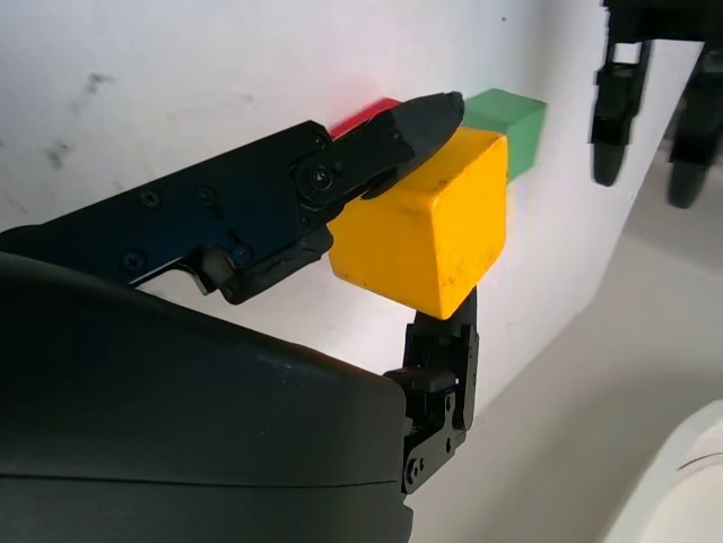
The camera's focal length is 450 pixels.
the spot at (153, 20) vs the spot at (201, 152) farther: The spot at (201, 152).
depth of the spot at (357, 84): 23.8cm.
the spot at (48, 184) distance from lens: 16.4cm.
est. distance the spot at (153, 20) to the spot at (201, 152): 5.3cm.
